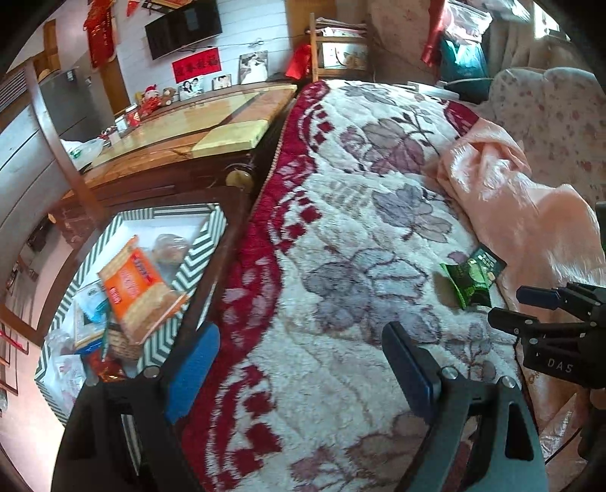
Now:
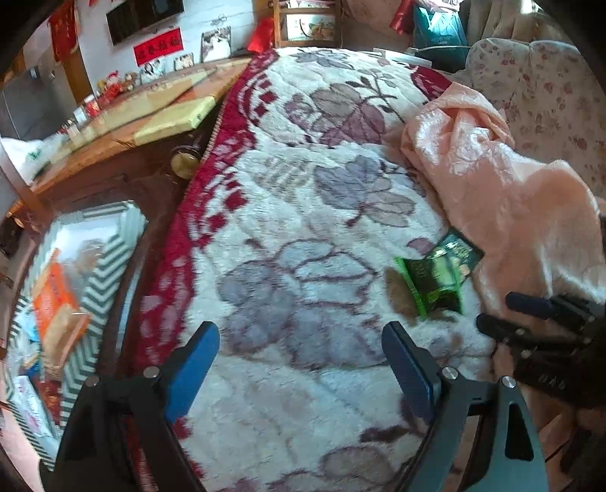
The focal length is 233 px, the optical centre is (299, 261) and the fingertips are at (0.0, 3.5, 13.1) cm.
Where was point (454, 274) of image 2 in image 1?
[484, 277]
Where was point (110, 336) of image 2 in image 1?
[189, 322]
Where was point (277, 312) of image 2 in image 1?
[358, 300]
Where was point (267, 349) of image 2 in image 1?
[351, 328]
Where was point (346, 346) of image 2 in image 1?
[411, 326]
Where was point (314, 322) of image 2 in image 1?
[386, 307]
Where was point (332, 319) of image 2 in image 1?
[398, 307]
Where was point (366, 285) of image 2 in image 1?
[420, 284]
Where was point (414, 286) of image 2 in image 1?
[455, 284]
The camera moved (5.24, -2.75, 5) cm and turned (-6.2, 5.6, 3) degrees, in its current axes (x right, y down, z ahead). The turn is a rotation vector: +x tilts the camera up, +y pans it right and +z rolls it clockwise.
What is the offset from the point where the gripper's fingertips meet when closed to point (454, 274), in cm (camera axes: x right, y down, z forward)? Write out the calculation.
Same point in image 1: (484, 277)
Lens distortion: large, but it has little effect on this depth
With the camera's turn undone = (484, 277) rotated by (6.2, -5.6, -3) degrees = (449, 243)
Disparity in y = 243 - 274 = -31 px
Pixels from centre = 243 - 261 = -18 px
Depth = (focal length × move down - pixels from centre × move ahead) / disparity = (233 × (-2.75) - (-18) × 5) / (-31) = (-640.75 - (-90)) / (-31) = -550.75 / (-31) = 17.8 cm
Right of the camera ≈ 14.1 cm
Down from the camera ≈ 1.2 cm
From the fingertips = (right, down, depth) - fingertips = (14.1, 1.2, 17.8) - (0.0, 3.5, 13.1) = (14.1, -2.3, 4.7) cm
Between the fingers? no
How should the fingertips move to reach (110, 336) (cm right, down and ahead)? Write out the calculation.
Same point in image 1: (189, 322)
Lens distortion: too large to triangulate
Depth by eye ≈ 15.9 cm
Right of the camera ≈ -18.1 cm
Down from the camera ≈ 7.2 cm
From the fingertips = (right, down, depth) - fingertips = (-18.1, 7.2, 15.9) - (0.0, 3.5, 13.1) = (-18.1, 3.7, 2.8) cm
Between the fingers? no
